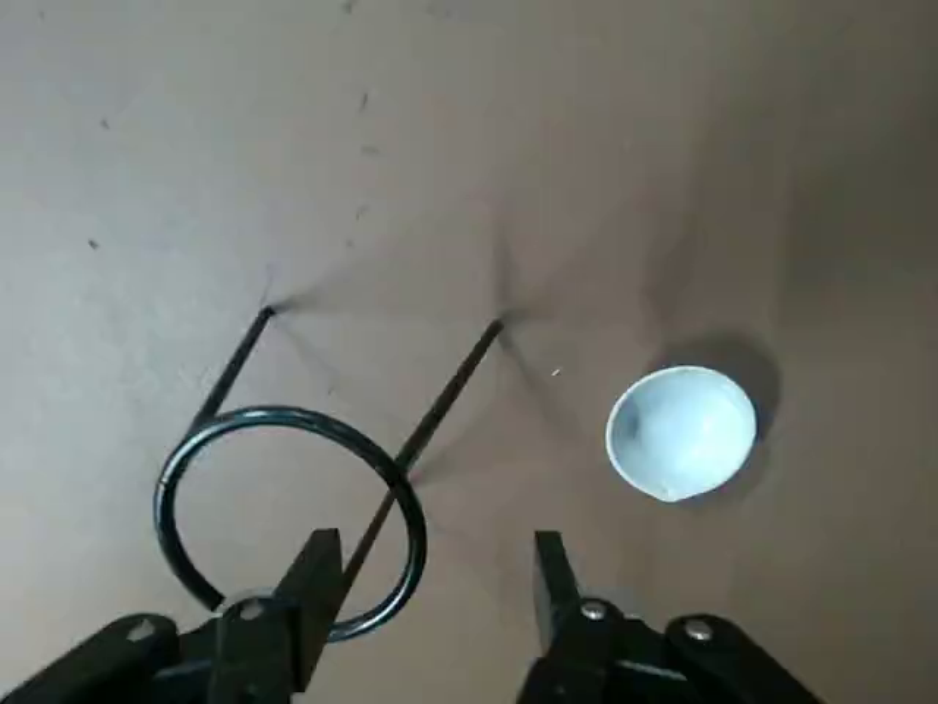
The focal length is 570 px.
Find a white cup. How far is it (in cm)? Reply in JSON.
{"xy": [682, 426], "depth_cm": 26.6}
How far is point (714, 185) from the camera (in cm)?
24.0
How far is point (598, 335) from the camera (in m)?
0.266
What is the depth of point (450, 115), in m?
0.239
